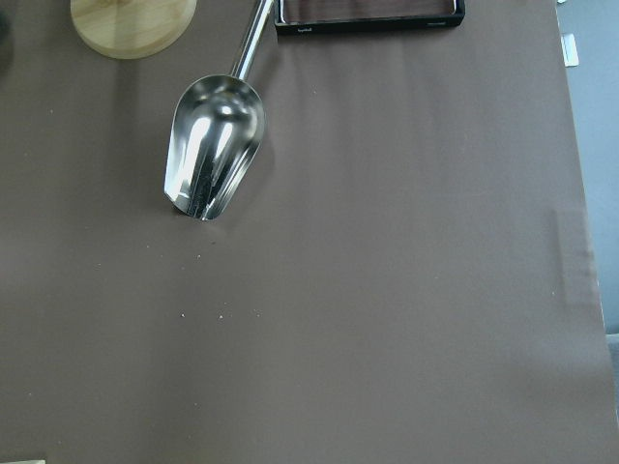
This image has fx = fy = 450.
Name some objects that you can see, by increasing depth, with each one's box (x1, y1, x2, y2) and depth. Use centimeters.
metal scoop: [164, 0, 274, 220]; 46.3 cm
round wooden board: [71, 0, 196, 59]; 51.3 cm

